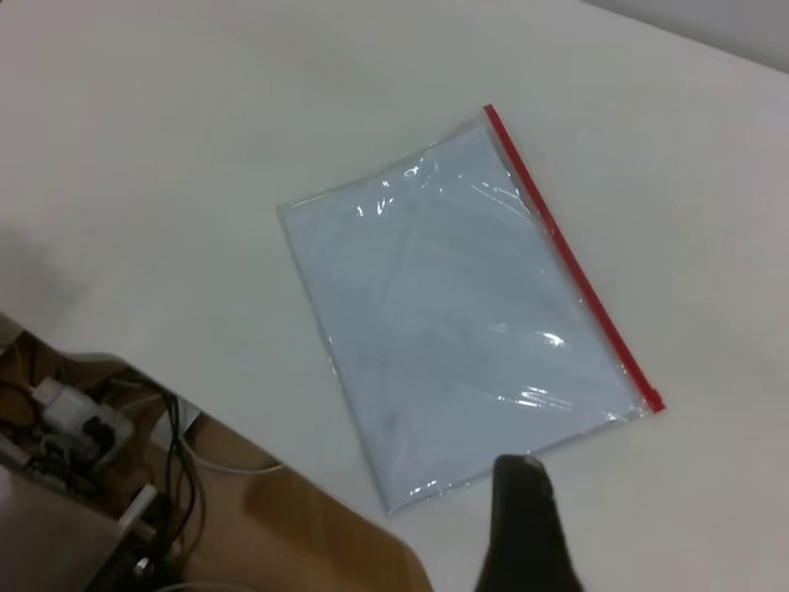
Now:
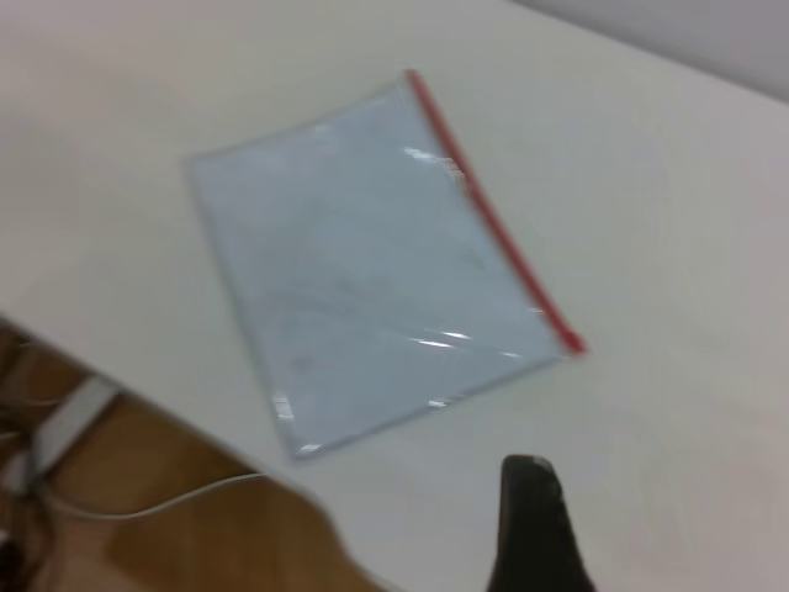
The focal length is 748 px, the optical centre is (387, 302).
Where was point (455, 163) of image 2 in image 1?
[533, 204]
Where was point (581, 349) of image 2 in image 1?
[658, 407]
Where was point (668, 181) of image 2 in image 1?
[755, 215]
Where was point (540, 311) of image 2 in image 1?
[618, 365]
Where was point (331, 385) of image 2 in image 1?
[418, 440]
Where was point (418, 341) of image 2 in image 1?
[498, 395]
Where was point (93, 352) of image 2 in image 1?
[213, 408]
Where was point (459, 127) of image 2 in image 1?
[539, 163]
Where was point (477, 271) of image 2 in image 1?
[555, 322]
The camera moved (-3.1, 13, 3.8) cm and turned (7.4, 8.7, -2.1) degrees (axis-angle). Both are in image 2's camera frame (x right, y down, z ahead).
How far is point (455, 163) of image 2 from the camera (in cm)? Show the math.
Match in image 1: (533, 204)
Lens distortion: small
With the camera's turn undone = (533, 204) rotated by (-7.4, -8.7, 2.1) degrees = (418, 305)
Disparity in y = 305 − 163 = 142 px
Pixels from centre = 305 − 302 = 3 px
Depth = (focal length × move down − pixels from centre × move ahead) ÷ disparity = (748 × 13 − 3 × 3.8) ÷ 142 = (9724 − 11.4) ÷ 142 = 9712.6 ÷ 142 = 68.4 cm
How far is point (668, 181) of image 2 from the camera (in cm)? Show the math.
Match in image 1: (755, 215)
Lens distortion: small
With the camera's turn undone = (755, 215) rotated by (-7.4, -8.7, 2.1) degrees = (622, 325)
Disparity in y = 325 − 181 = 144 px
Pixels from centre = 325 − 302 = 23 px
Depth = (focal length × move down − pixels from centre × move ahead) ÷ disparity = (748 × 13 − 23 × 3.8) ÷ 144 = (9724 − 87.4) ÷ 144 = 9636.6 ÷ 144 = 66.9 cm
